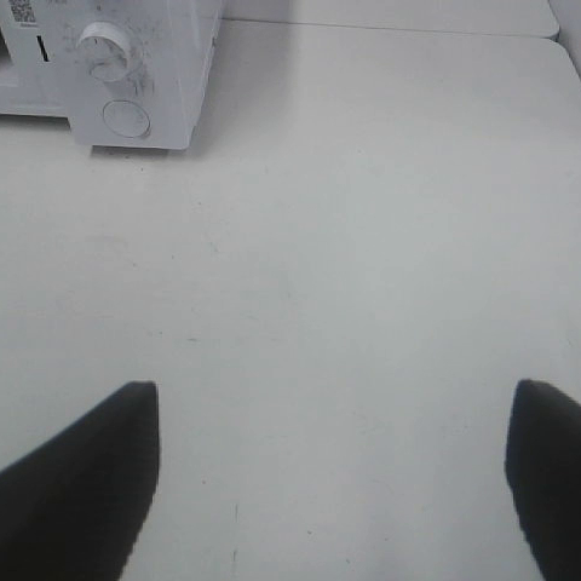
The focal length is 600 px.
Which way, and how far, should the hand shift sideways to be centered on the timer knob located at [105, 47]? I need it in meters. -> Left: 0.151 meters.
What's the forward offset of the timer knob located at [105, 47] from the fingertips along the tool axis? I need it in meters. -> Approx. 0.346 meters.
